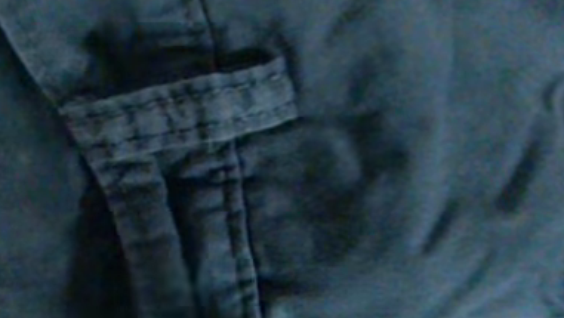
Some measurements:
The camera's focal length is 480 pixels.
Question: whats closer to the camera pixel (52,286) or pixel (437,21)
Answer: pixel (52,286)

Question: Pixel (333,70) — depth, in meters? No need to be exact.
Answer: 0.13 meters

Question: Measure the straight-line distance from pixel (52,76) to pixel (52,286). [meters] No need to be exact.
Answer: 0.04 meters

